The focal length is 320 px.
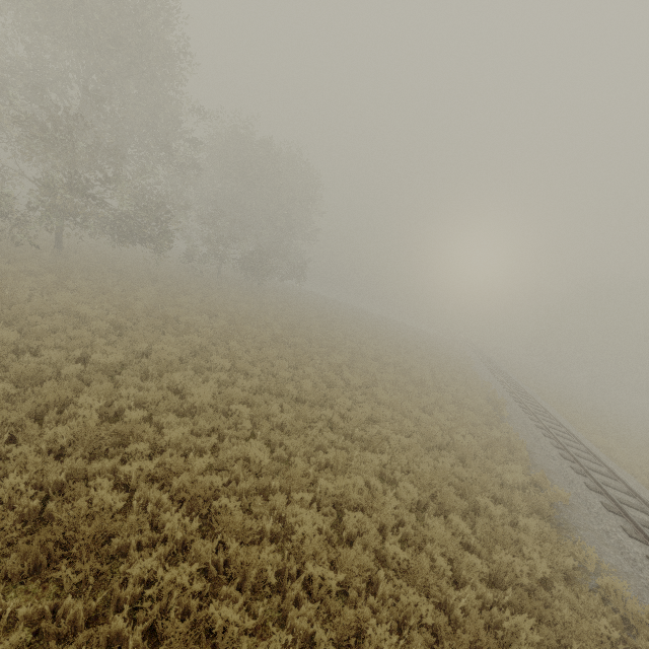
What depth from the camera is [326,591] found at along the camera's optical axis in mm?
5133

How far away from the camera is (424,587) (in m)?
6.00

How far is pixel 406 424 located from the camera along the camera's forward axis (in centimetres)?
1214

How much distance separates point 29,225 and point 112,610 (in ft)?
63.0

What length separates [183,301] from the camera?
62.4 ft

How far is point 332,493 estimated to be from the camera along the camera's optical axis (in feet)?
23.8

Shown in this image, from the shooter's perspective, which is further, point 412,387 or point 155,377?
point 412,387

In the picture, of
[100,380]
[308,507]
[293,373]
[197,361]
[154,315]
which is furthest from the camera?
[154,315]

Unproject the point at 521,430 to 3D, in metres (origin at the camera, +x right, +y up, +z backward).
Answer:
(9.88, -5.31, -16.25)

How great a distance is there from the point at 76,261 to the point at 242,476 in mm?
22445

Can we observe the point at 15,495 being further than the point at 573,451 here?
No

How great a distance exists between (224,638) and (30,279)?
54.4 feet

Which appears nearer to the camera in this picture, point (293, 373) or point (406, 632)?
point (406, 632)

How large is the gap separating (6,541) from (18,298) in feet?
35.1

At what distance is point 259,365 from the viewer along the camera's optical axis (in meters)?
12.8

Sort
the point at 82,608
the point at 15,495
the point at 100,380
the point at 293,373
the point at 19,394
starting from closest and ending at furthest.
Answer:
1. the point at 82,608
2. the point at 15,495
3. the point at 19,394
4. the point at 100,380
5. the point at 293,373

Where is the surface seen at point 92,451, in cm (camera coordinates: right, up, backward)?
(-475, -261, -665)

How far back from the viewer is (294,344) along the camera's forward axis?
19.2m

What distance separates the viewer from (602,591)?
268 inches

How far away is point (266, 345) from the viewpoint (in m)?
16.6

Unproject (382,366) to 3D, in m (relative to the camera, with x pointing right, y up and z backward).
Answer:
(3.58, -2.58, -19.92)
